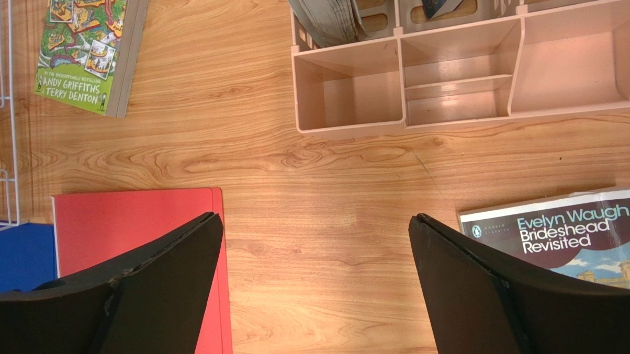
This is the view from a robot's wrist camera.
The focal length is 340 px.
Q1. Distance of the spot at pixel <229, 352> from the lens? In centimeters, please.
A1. 39.2 cm

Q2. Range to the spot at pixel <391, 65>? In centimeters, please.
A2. 30.7 cm

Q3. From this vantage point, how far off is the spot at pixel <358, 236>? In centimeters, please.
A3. 34.6 cm

